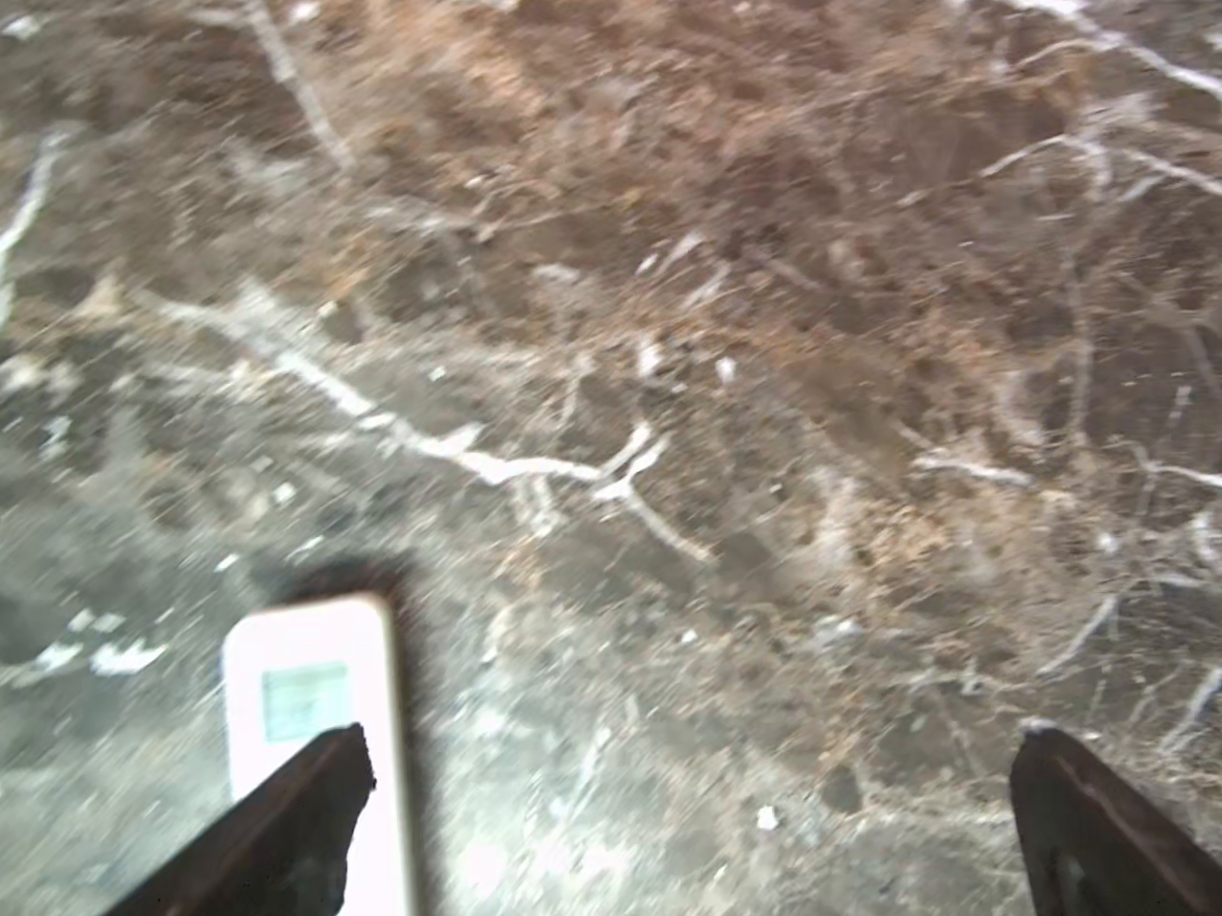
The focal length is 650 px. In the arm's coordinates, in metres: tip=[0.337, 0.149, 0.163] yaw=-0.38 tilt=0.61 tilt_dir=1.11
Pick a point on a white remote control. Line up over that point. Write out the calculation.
White remote control: at (308, 657)
Going straight down, the gripper lands at: (659, 600)
Error right in the image ≈ -0.116 m
Error up in the image ≈ -0.012 m
Image right, in the arm's axes = (cos(yaw), sin(yaw)) = (cos(-0.38), sin(-0.38)) = (0.929, -0.371)
Image up, in the arm's axes = (-sin(yaw), cos(yaw)) = (0.371, 0.929)
Move = error right * image right + error up * image up = -0.116 * (0.929, -0.371) + (-0.012) * (0.371, 0.929) = (-0.112, 0.032) m
Target = tip + move = (0.337, 0.149) + (-0.112, 0.032) = (0.225, 0.181) m
Distance to move = sqrt((-0.112)^2 + 0.032^2) = 0.116 m
Lined up before the move (within 0.02 m)? 0.116 >= 0.02, so no
